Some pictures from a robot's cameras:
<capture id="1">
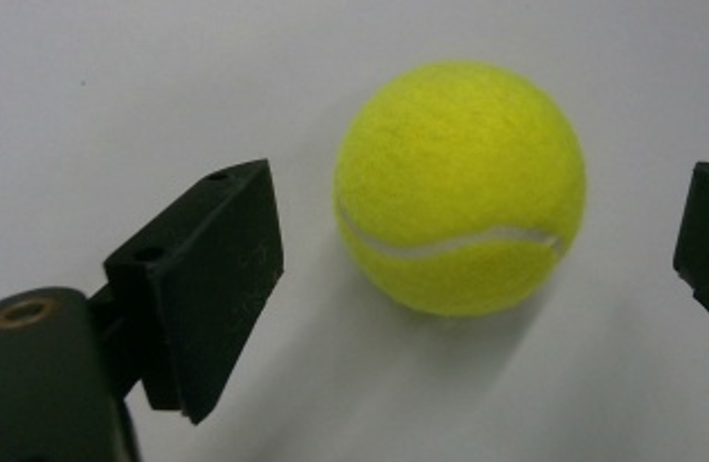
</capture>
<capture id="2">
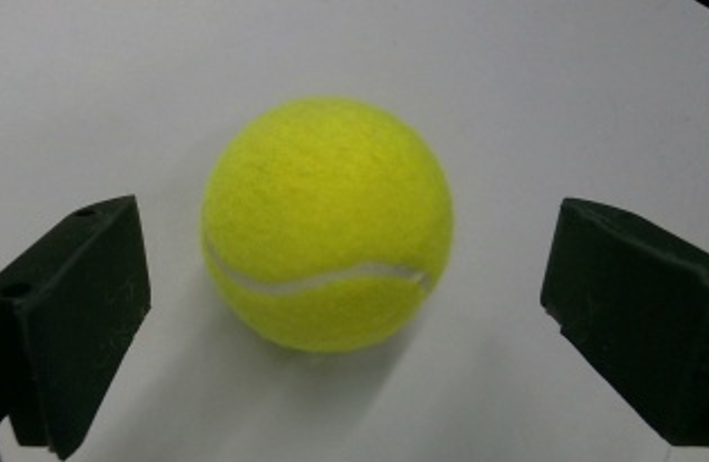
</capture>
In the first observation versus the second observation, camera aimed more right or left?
left
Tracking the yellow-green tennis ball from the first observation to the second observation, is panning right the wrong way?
yes
